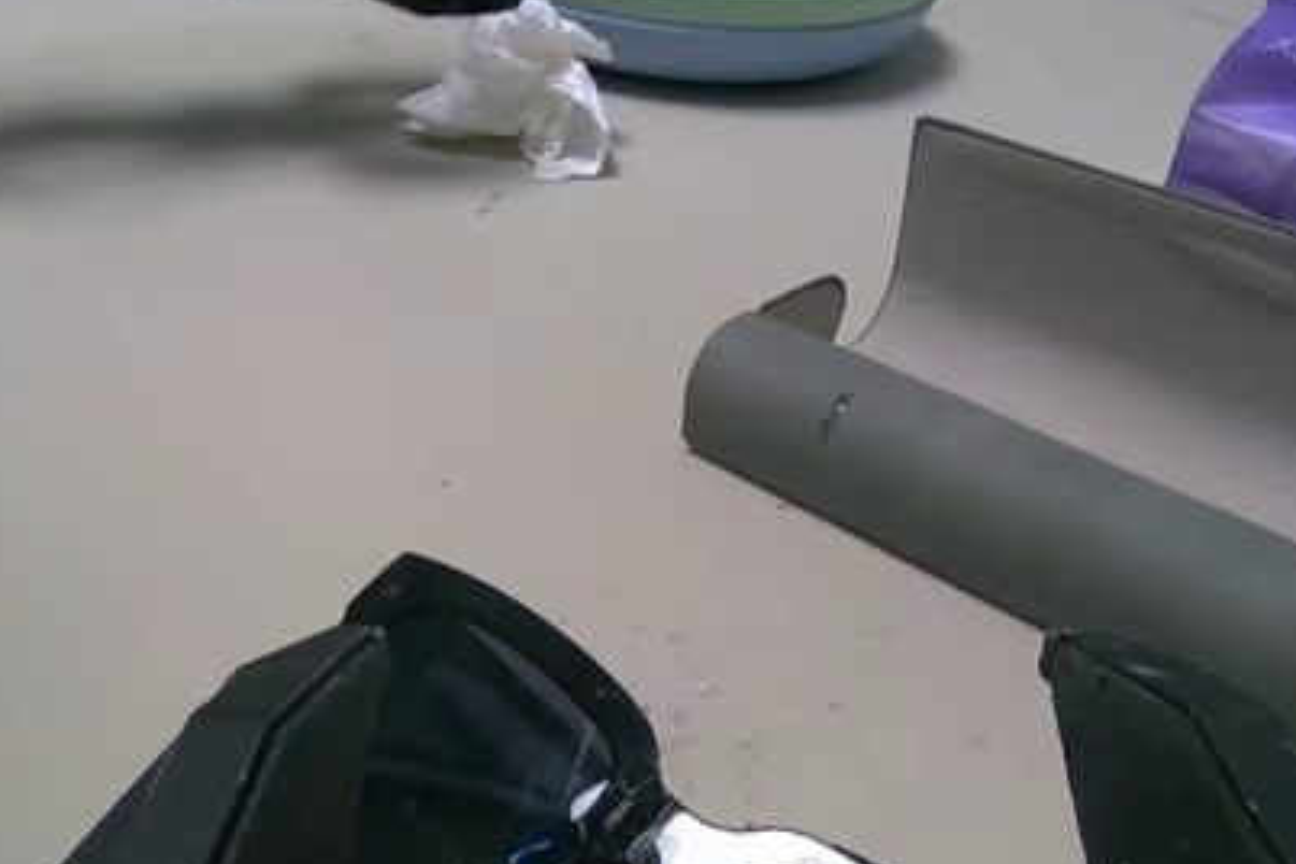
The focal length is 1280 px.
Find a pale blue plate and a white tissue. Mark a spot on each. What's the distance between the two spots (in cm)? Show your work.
Pale blue plate: pixel (720, 56), depth ≈ 43.9 cm
White tissue: pixel (514, 82), depth ≈ 39.0 cm
Difference in the image plane ≈ 7.4 cm
Depth difference = 43.9 - 39.0 = 4.9 cm
Straight-line distance = √(difference in the image plane² + depth difference²) = √(7.4² + 4.9²) = 8.9 cm
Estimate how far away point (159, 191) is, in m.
0.36
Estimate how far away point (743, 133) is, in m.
0.43
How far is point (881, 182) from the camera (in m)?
0.40
